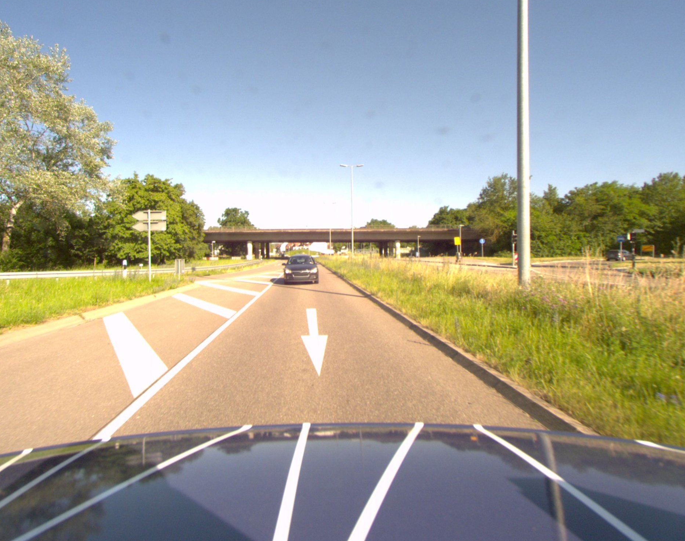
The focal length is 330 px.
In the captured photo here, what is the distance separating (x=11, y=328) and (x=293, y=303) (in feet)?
22.8

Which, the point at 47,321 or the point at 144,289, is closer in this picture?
the point at 47,321

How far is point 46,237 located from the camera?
32725mm

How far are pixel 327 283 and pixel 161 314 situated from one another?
366 inches

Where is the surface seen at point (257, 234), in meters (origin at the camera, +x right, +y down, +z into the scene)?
(-20.19, -8.42, 75.47)

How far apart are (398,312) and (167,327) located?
18.2 feet

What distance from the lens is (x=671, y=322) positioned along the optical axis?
4.06 m

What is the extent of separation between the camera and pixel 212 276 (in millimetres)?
25935

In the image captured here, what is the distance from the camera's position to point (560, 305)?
6043mm

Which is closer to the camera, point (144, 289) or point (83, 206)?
point (144, 289)

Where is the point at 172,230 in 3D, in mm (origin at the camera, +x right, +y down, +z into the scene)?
(-18972, -4417, 34794)

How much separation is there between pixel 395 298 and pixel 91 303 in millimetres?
8838

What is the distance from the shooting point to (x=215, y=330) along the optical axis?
282 inches

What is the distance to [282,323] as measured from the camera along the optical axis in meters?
7.83

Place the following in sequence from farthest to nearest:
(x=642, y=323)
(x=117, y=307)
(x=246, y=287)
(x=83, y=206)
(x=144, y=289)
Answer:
(x=83, y=206) → (x=246, y=287) → (x=144, y=289) → (x=117, y=307) → (x=642, y=323)

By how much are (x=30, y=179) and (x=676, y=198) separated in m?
94.0

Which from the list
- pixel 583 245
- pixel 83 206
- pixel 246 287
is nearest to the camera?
pixel 246 287

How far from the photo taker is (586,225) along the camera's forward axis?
66090 millimetres

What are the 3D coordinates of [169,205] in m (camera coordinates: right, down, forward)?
(-19.29, -7.13, 34.57)

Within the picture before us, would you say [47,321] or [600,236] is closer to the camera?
[47,321]

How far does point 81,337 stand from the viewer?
663cm

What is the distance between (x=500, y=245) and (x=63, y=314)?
72.4 meters

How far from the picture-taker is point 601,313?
5.11m
